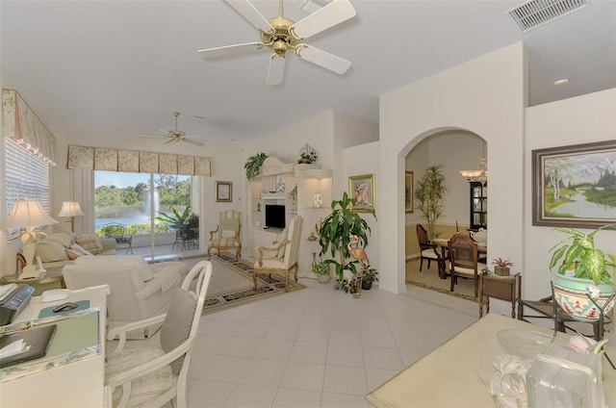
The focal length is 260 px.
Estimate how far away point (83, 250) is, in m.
4.217
